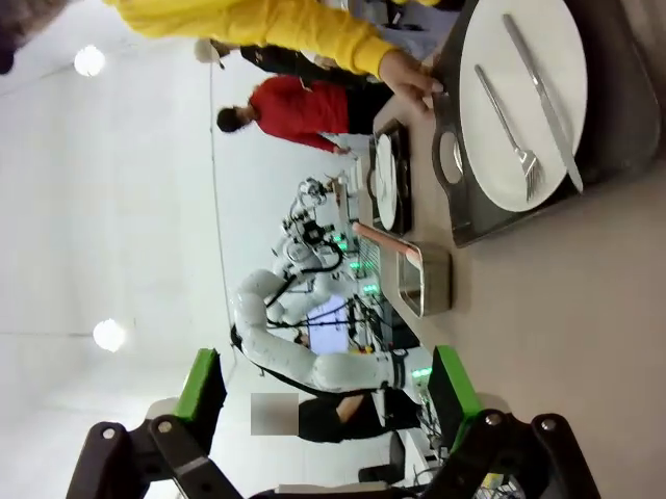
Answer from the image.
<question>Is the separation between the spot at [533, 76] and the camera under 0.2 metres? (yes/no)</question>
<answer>No</answer>
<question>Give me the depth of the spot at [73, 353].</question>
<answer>4.43 metres</answer>
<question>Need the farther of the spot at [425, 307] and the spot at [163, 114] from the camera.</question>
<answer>The spot at [163, 114]</answer>
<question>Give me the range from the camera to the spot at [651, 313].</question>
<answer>0.21 metres</answer>
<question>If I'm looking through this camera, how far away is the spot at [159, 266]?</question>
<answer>4.48 metres</answer>
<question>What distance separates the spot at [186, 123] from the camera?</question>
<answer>4.18 metres</answer>
